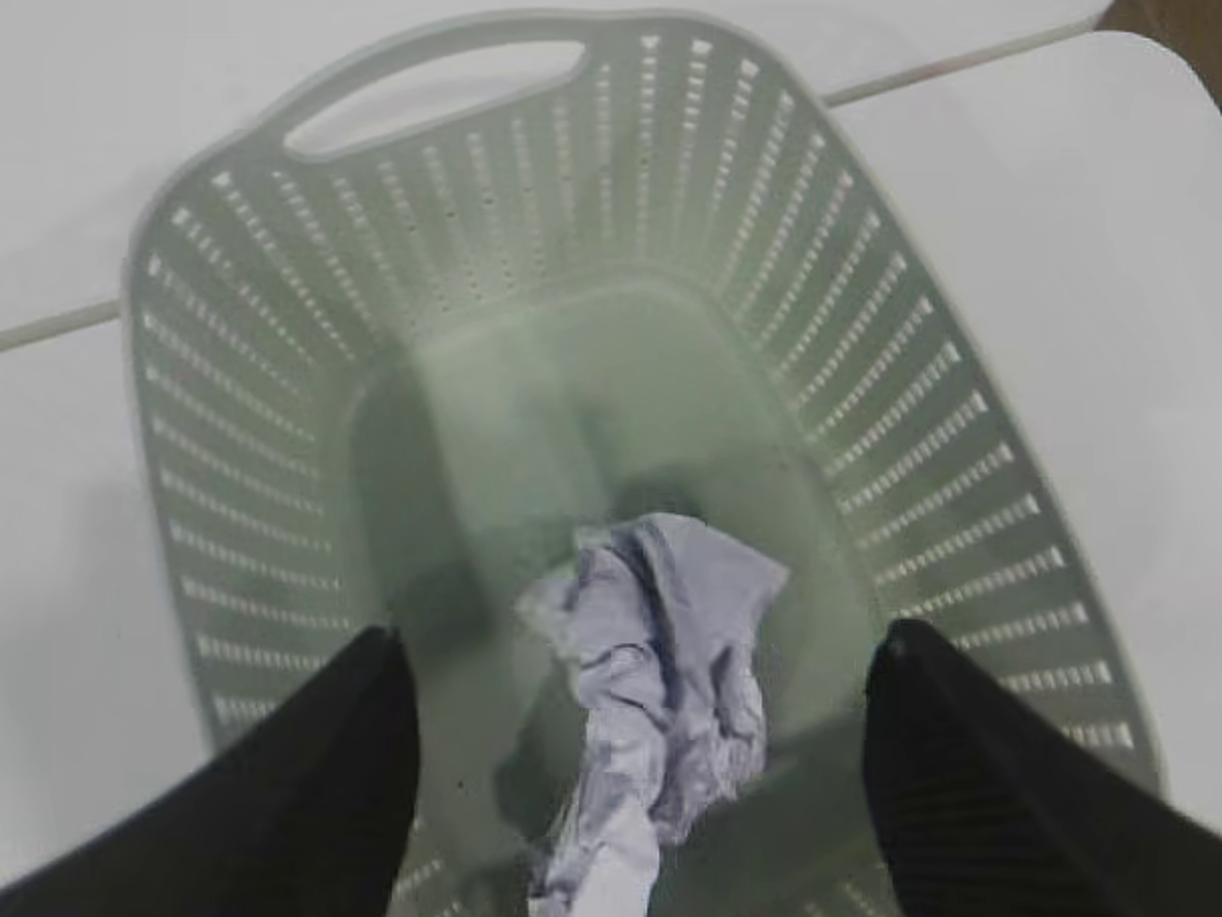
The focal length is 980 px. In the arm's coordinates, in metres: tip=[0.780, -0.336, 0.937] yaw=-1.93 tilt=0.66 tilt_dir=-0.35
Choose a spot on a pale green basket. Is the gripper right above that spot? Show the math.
Pale green basket: pixel (204, 302)
Where the gripper would land: (631, 660)
Offset right in the picture ≈ -0.093 m
Offset up in the picture ≈ 0.077 m
Picture right, in the arm's axes = (cos(yaw), sin(yaw)) = (cos(-1.93), sin(-1.93)) = (-0.352, -0.936)
Picture up, in the arm's axes = (-sin(yaw), cos(yaw)) = (0.936, -0.352)
Move = offset right * picture right + offset up * picture up = -0.093 * (-0.352, -0.936) + 0.077 * (0.936, -0.352) = (0.105, 0.060) m
Target = tip + move = (0.780, -0.336) + (0.105, 0.060) = (0.885, -0.276) m
Length of the move = sqrt(0.105^2 + 0.060^2) = 0.121 m
Lined up (within 0.02 m)? 0.121 >= 0.02, so no
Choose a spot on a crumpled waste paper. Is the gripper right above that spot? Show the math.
Crumpled waste paper: pixel (654, 704)
Where the gripper would land: (631, 660)
Offset right in the picture ≈ 0.004 m
Offset up in the picture ≈ -0.009 m
Picture right, in the arm's axes = (cos(yaw), sin(yaw)) = (cos(-1.93), sin(-1.93)) = (-0.352, -0.936)
Picture up, in the arm's axes = (-sin(yaw), cos(yaw)) = (0.936, -0.352)
Move = offset right * picture right + offset up * picture up = 0.004 * (-0.352, -0.936) + (-0.009) * (0.936, -0.352) = (-0.010, -0.001) m
Target = tip + move = (0.780, -0.336) + (-0.010, -0.001) = (0.770, -0.337) m
Length of the move = sqrt((-0.010)^2 + (-0.001)^2) = 0.010 m
Lined up (within 0.02 m)? 0.010 < 0.02, so yes
